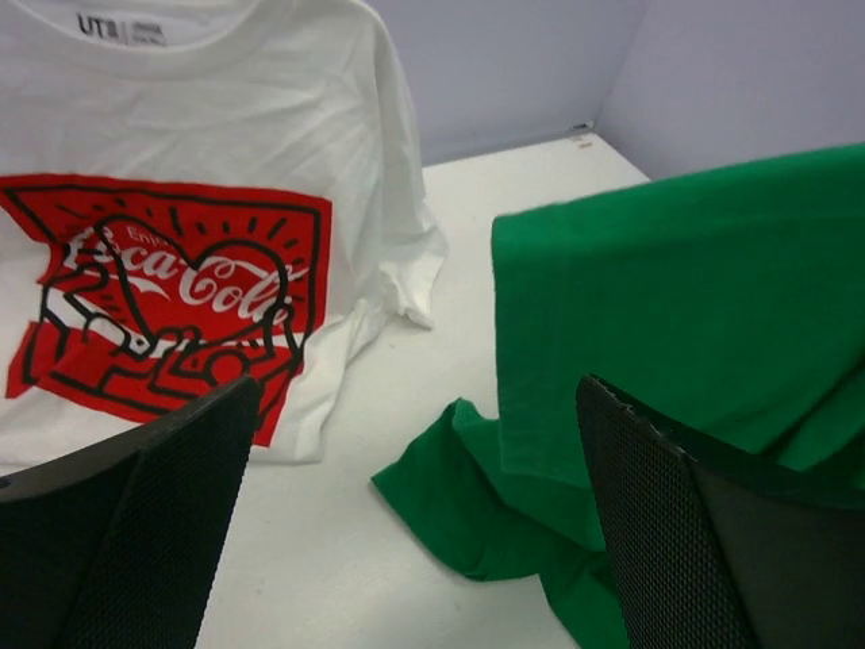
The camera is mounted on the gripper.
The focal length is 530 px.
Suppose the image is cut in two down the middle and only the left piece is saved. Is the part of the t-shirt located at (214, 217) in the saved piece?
yes
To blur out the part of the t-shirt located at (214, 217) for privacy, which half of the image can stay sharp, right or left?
right
